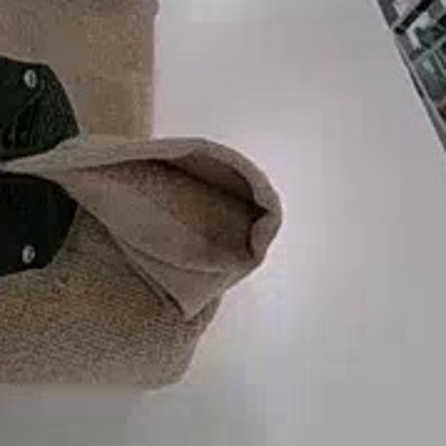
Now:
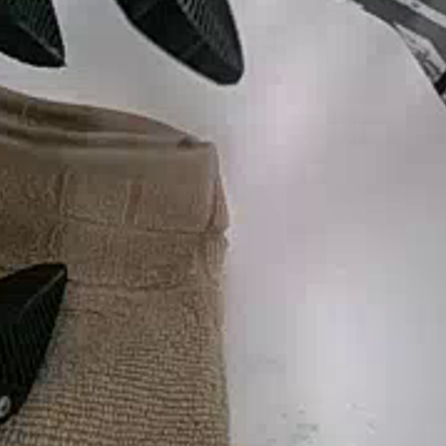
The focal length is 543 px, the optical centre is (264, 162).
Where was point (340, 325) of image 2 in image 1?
[263, 135]
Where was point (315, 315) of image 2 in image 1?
[245, 127]
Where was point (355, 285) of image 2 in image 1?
[275, 109]
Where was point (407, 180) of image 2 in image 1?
[324, 34]
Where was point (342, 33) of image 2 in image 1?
out of view
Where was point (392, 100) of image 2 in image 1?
out of view
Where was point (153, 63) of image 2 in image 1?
out of view
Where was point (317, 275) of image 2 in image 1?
[247, 100]
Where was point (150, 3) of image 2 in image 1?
moved
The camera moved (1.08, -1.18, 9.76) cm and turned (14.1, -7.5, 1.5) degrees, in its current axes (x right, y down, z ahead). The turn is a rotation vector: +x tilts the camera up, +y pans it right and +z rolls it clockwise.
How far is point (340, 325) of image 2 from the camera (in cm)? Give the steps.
In image 1: (263, 135)
Lens distortion: small
Corrected for the turn = (263, 135) rotated by (-14.1, 7.5, -1.5) degrees = (337, 270)
Disparity in y = 270 - 325 = -55 px
Pixels from centre = 270 - 162 = 108 px
Depth = (focal length * move down - pixels from centre * move ahead) / disparity = (543 * (-1.18) - 108 * 9.76) / (-55) = (-640.74 - 1054.08) / (-55) = -1694.82 / (-55) = 30.8 cm
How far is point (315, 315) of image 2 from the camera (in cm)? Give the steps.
In image 1: (245, 127)
Lens distortion: small
Corrected for the turn = (245, 127) rotated by (-14.1, 7.5, -1.5) degrees = (318, 262)
Disparity in y = 262 - 315 = -53 px
Pixels from centre = 262 - 162 = 100 px
Depth = (focal length * move down - pixels from centre * move ahead) / disparity = (543 * (-1.18) - 100 * 9.76) / (-53) = (-640.74 - 976) / (-53) = -1616.74 / (-53) = 30.5 cm
